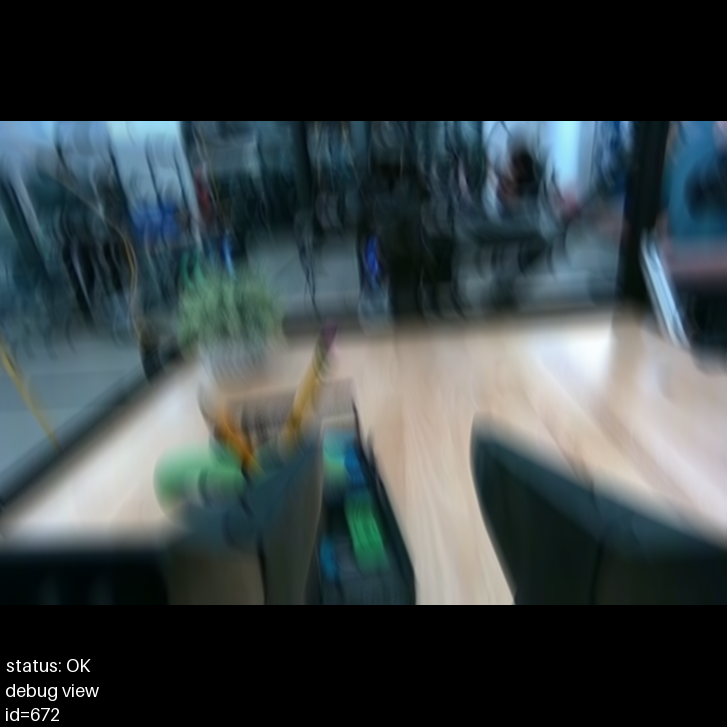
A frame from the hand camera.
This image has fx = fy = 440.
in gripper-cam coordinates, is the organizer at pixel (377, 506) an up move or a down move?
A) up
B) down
B)
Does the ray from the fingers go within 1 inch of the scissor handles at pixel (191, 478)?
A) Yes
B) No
B)
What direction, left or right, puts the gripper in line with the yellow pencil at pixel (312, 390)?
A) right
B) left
B)
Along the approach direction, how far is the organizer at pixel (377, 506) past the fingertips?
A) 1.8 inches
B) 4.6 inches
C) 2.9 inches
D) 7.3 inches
D)
